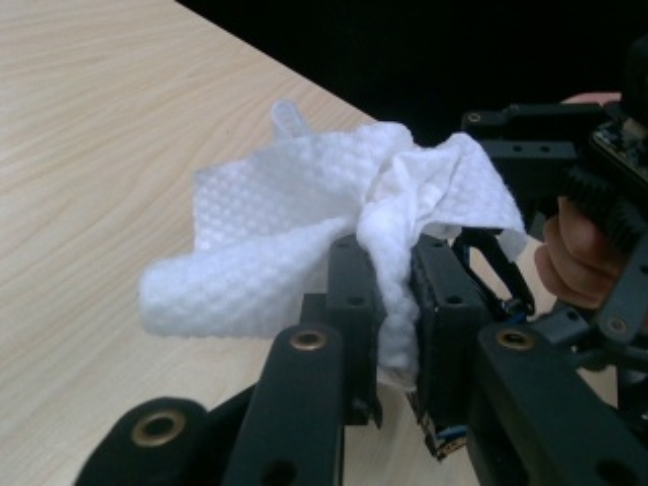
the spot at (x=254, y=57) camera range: 459 millimeters
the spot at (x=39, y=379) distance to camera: 204 millimeters
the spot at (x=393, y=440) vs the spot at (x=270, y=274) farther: the spot at (x=393, y=440)
